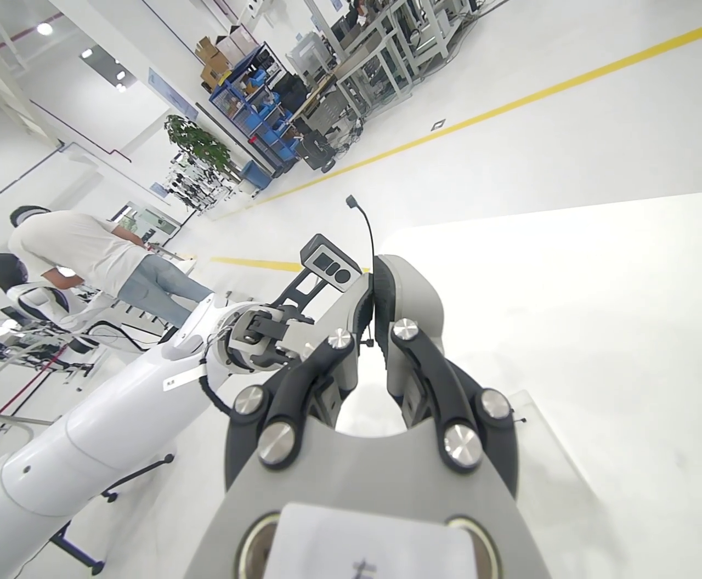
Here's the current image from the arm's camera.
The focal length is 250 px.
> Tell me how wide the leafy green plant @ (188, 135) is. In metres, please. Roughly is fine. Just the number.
0.53
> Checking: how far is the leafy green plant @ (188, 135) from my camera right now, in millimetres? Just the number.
4530
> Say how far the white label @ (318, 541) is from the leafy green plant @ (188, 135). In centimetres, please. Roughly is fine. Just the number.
617
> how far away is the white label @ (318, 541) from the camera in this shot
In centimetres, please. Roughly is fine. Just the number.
5
